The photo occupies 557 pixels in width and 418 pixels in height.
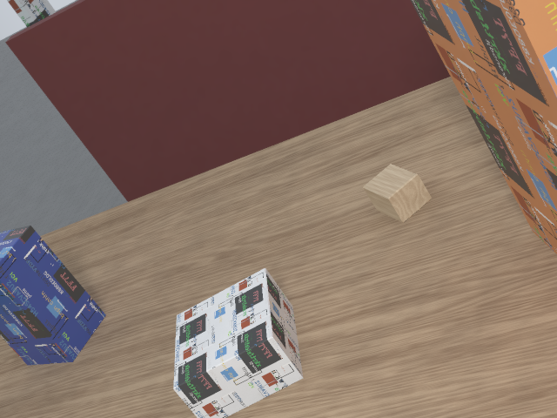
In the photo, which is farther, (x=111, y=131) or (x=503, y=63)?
(x=111, y=131)

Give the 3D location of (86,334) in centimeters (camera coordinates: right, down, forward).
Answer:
(-19.8, 12.9, 99.6)

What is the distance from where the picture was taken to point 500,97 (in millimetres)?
578

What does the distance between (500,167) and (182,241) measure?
44.7cm

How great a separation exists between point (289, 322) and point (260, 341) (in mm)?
70

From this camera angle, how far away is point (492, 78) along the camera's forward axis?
0.570m

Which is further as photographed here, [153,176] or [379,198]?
[153,176]

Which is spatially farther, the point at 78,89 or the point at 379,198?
the point at 78,89

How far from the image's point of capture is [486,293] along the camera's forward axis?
0.721 metres

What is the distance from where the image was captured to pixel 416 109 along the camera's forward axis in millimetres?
1013

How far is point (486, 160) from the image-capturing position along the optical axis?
86.4 centimetres

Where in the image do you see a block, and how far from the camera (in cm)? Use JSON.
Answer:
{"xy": [397, 192], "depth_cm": 84.4}

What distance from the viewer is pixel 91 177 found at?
331.3 centimetres

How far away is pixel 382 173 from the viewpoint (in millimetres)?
881

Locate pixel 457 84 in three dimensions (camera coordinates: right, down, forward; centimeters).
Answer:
(12.5, -8.7, 67.7)

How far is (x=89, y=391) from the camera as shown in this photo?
3.008 ft

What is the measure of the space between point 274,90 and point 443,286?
665 millimetres

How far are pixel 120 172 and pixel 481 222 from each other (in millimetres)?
836
